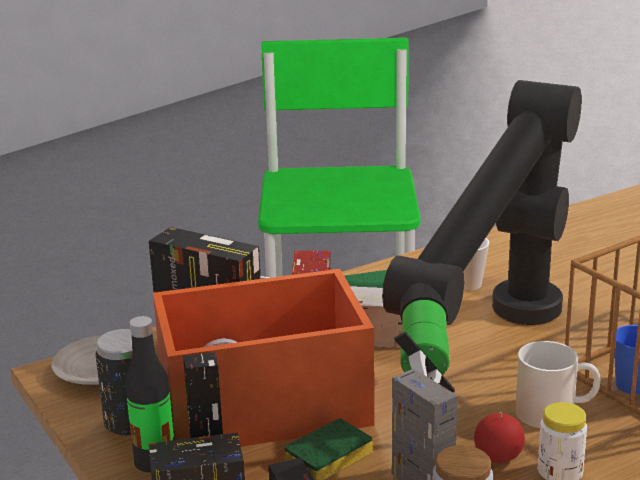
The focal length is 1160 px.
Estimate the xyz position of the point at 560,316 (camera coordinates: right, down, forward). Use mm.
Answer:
(425, 135, 2055)

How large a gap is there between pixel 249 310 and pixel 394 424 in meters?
0.35

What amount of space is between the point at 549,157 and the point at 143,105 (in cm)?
371.7

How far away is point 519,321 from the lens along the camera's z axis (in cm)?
202.8

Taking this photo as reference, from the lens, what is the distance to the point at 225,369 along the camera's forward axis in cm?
166.0

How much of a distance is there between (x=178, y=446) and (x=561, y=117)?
32.48 inches

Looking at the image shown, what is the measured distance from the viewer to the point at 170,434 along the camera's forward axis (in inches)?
65.47

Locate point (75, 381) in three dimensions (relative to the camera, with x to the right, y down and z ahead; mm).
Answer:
(-392, 227, 1866)

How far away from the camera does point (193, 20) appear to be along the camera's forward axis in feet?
18.03

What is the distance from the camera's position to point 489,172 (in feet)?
6.16

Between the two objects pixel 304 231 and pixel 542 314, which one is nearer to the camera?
pixel 542 314

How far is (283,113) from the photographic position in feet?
17.61

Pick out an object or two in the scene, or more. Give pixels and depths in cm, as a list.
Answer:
- box (420, 424): 155.6 cm
- bottle (147, 394): 161.2 cm

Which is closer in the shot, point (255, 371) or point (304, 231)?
point (255, 371)

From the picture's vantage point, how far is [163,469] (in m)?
1.54

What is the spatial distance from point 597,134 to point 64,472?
2.98 m

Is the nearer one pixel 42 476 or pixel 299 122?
pixel 42 476

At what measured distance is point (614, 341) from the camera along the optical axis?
1773 mm
